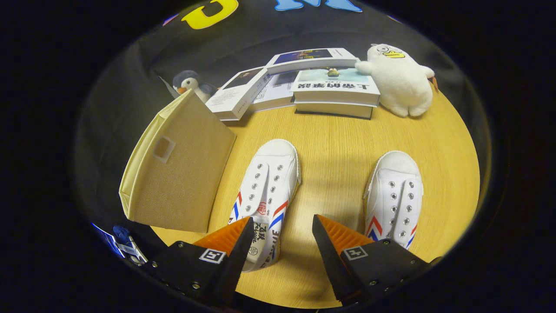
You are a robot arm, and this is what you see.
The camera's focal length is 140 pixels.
The camera depth at the beige fabric storage box seen at 180,169 is 185 mm.
Comparing how far the spot at pixel 360,224 and the round wooden table seen at 339,143 are from the camera, the farther is the round wooden table seen at 339,143.
The z-distance from the camera to the spot at pixel 165,122 is 147 mm.
In camera coordinates, the small penguin plush seen at 189,84 has a depth of 312 mm.
The segment joining the small penguin plush seen at 189,84 and the beige fabric storage box seen at 180,169 has a length of 346 mm.
Checking the spot at pixel 355,230 against the spot at pixel 208,228, the one with less depth is the spot at pixel 355,230.
